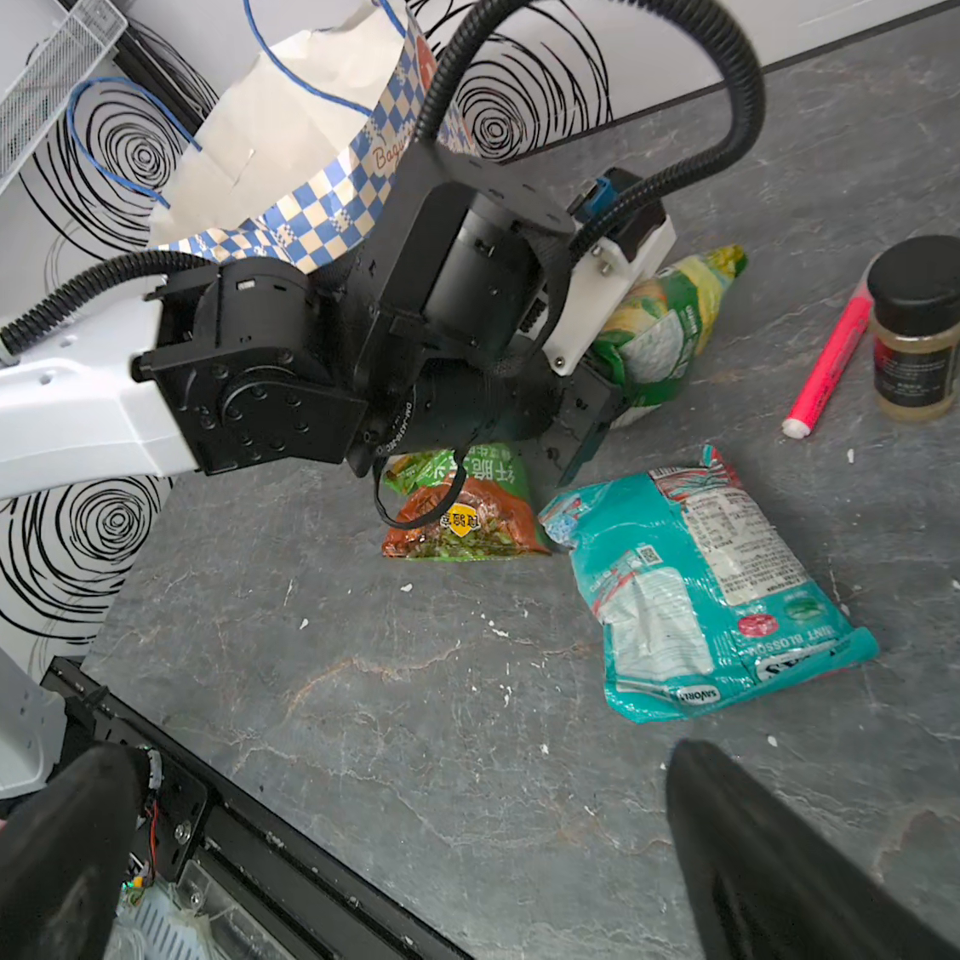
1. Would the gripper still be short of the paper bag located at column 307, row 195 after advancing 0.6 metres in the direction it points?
no
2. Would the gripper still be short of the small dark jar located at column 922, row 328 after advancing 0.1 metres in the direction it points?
yes
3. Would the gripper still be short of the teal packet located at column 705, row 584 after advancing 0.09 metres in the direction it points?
yes
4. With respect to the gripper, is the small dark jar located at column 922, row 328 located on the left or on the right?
right
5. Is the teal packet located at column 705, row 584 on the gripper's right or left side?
right
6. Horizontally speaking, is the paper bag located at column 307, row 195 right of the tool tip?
no
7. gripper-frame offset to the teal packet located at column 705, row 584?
0.172 metres right, 0.119 metres down, 0.187 metres forward
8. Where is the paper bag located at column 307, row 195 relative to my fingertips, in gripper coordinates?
0.053 metres left, 0.058 metres up, 0.319 metres forward
